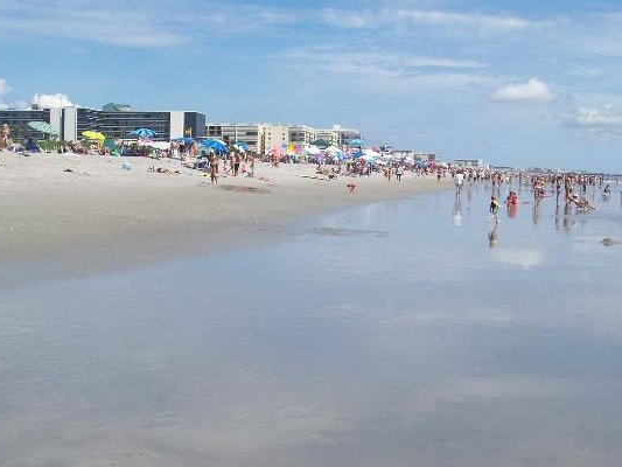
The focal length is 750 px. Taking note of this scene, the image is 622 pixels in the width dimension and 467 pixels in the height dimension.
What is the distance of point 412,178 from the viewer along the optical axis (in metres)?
79.0

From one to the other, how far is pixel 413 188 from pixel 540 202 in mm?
15432

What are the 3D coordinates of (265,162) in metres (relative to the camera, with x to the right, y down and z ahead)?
(-4.13, -6.42, 68.61)

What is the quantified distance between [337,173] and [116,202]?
1641 inches

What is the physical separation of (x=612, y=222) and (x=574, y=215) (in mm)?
2804

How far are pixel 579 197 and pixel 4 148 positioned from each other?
26.9 meters

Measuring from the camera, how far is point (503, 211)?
27.9 meters

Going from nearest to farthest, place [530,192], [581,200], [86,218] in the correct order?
[86,218] < [581,200] < [530,192]

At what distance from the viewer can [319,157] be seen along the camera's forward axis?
79688mm

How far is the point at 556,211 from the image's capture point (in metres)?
29.0

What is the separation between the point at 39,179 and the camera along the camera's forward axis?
24.8 meters

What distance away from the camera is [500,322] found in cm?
763

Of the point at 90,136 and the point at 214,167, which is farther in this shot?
the point at 90,136

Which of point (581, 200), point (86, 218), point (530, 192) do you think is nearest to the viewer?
point (86, 218)

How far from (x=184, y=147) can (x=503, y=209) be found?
30.5 m

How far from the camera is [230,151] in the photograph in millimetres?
52671

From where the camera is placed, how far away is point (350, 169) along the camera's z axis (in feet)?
219

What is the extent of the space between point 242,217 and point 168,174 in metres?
18.0

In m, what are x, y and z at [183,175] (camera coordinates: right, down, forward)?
(-6.15, -2.79, 36.59)

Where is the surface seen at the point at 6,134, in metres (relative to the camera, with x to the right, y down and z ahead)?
(-15.05, -4.87, 37.57)

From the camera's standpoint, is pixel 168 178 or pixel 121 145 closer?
pixel 168 178
